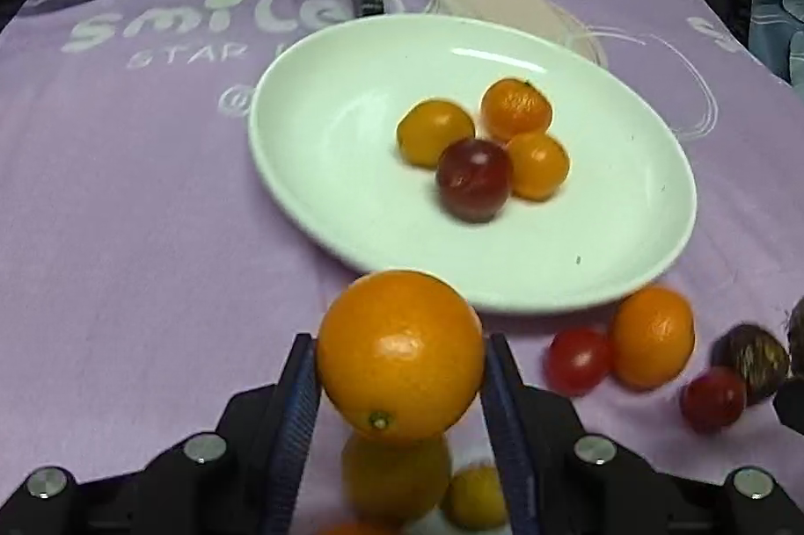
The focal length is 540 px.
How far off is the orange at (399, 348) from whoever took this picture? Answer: Roughly 100 mm
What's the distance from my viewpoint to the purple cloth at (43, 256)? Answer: Roughly 222 mm
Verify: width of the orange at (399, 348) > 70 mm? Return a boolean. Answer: False
